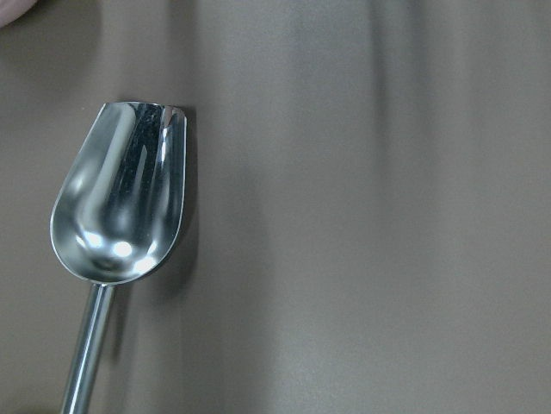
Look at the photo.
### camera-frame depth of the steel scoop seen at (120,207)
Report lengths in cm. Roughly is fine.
29 centimeters.

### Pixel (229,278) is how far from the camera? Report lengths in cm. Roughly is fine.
32 centimeters.

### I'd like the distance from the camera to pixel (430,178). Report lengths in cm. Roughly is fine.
30 centimeters.

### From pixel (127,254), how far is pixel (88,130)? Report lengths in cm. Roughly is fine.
12 centimeters.

